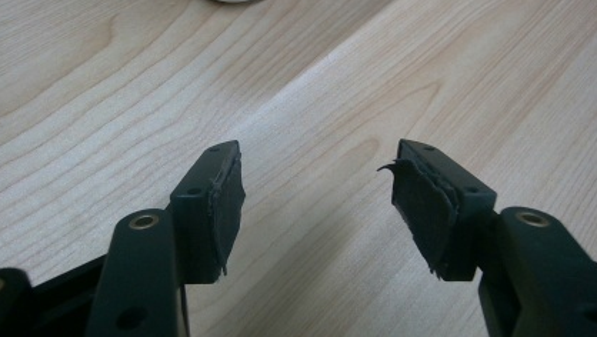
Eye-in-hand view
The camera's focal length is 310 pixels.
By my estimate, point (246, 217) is 12 centimetres from the camera.
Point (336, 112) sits 14 centimetres from the camera.
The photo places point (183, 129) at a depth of 13 centimetres.
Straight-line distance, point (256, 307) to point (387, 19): 16 centimetres.
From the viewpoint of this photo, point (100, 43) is 15 centimetres away.
